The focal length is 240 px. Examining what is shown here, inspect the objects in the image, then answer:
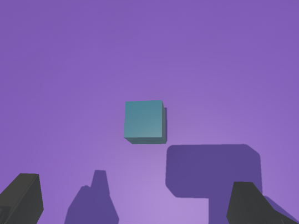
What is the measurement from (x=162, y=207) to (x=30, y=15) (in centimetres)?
26.6

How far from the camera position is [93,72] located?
0.24 meters

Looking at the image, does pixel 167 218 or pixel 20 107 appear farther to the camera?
pixel 20 107

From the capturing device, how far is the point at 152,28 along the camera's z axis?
0.809ft

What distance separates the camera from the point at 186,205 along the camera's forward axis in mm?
190

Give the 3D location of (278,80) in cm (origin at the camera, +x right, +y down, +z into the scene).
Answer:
(11.2, -2.7, 20.9)

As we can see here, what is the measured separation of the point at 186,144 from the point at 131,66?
95 millimetres

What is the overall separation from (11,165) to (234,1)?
27.5 centimetres

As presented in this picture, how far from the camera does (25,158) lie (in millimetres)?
225

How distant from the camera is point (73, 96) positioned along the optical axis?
237 millimetres

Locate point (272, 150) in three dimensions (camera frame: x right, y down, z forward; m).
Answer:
(0.098, 0.031, 0.192)

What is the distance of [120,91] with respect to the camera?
9.06 inches

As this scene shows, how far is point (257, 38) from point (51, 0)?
0.24m

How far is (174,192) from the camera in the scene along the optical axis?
7.66 inches

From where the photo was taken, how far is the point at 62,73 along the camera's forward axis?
248 millimetres
